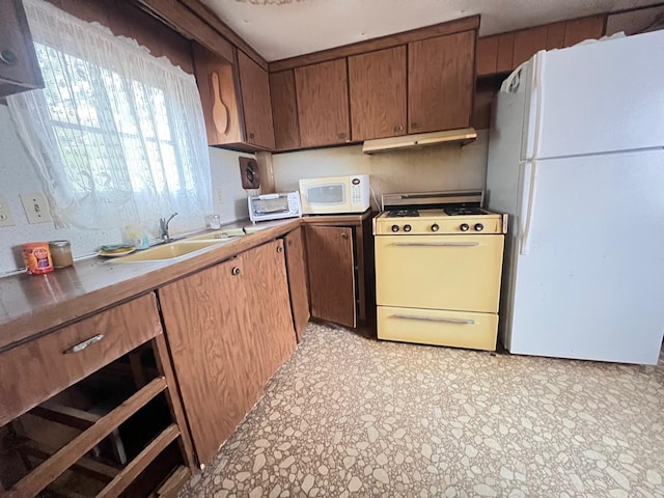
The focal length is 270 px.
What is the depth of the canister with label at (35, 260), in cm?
94.6
